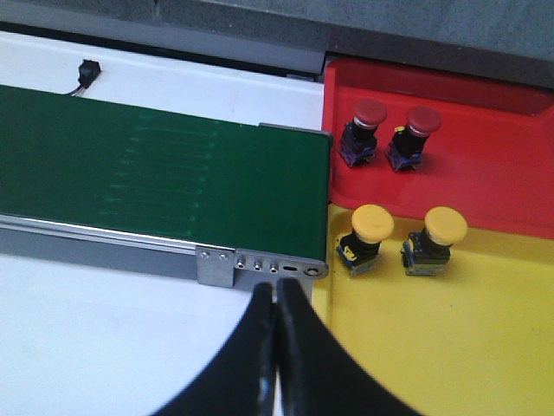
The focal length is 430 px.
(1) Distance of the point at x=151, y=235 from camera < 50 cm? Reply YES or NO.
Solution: YES
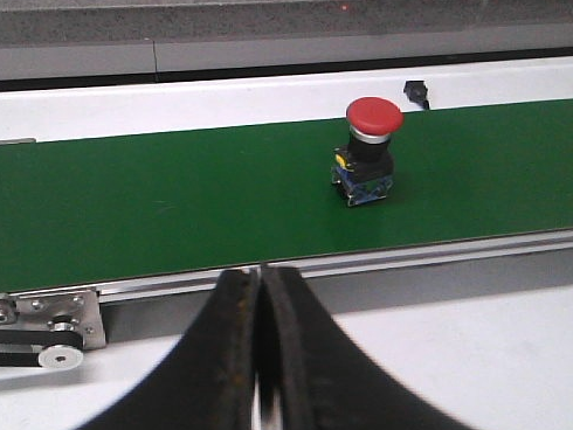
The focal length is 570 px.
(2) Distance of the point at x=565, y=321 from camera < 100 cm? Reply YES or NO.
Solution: YES
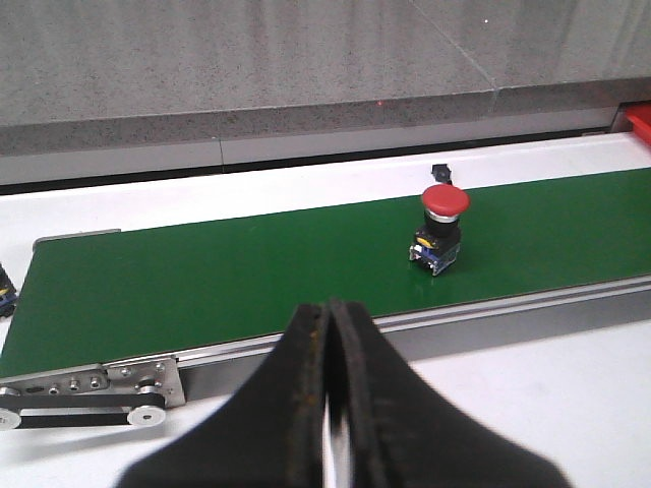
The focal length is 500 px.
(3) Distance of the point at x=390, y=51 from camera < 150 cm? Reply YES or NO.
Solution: YES
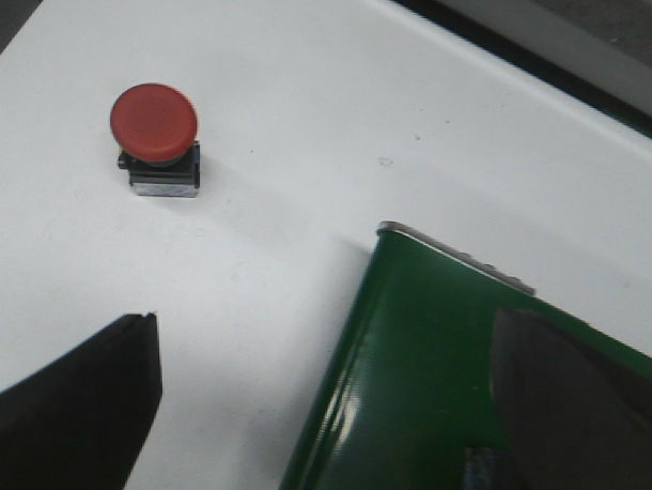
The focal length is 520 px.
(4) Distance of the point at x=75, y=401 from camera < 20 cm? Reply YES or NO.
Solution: YES
